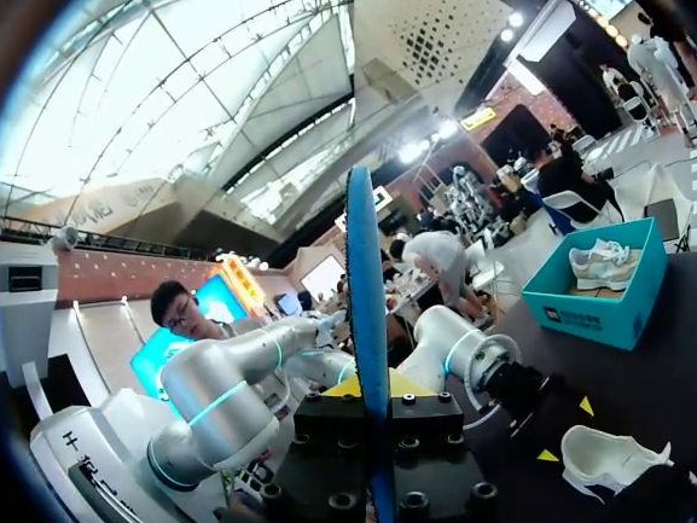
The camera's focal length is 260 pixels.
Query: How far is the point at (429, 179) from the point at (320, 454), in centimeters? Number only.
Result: 691
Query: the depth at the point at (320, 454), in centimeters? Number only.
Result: 6
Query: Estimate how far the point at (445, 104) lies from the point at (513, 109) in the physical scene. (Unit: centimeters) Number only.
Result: 179
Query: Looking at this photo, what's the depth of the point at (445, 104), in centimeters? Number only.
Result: 519
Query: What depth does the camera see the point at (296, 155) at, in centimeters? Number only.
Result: 621
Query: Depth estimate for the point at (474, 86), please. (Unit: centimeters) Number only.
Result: 477
